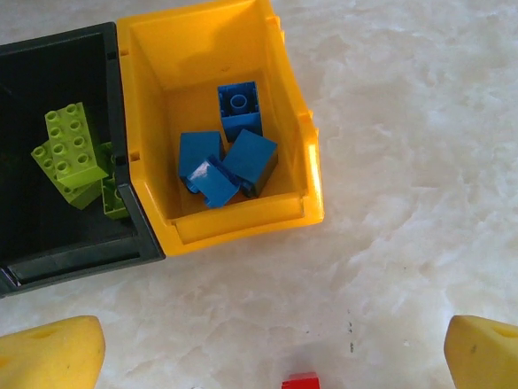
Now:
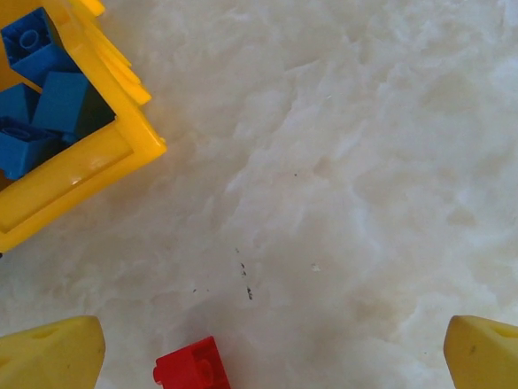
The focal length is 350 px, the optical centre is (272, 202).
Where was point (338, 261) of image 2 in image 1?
[424, 343]
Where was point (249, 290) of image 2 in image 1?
[351, 344]
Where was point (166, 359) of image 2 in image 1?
[294, 382]
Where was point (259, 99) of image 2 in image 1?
[388, 201]
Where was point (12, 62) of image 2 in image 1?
[223, 115]
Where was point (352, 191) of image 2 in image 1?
[444, 294]
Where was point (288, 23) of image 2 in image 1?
[420, 151]
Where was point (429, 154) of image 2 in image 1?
[504, 285]
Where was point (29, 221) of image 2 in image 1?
[203, 241]
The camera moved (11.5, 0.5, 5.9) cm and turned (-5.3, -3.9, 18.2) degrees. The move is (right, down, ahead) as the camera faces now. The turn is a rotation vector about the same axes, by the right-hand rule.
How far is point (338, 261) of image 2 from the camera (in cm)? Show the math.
In image 1: (424, 343)
Lens distortion: small
With the camera's turn undone = (424, 343) rotated by (5.3, 3.9, -18.2) degrees = (481, 253)
Parallax in x = 481 - 338 = 143 px
Pixels from centre = 481 - 272 = 209 px
Depth = (focal length × move right - pixels from centre × move ahead) / parallax = (350 × 11.5 - 209 × 5.9) / 143 = (4025 - 1233.1) / 143 = 2791.9 / 143 = 19.5 cm
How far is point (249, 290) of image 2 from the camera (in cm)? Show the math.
In image 1: (351, 344)
Lens distortion: small
With the camera's turn undone = (351, 344) rotated by (5.3, 3.9, -18.2) degrees = (409, 276)
Parallax in x = 409 - 249 = 160 px
Pixels from centre = 409 - 272 = 137 px
Depth = (focal length × move right - pixels from centre × move ahead) / parallax = (350 × 11.5 - 137 × 5.9) / 160 = (4025 - 808.3) / 160 = 3216.7 / 160 = 20.1 cm
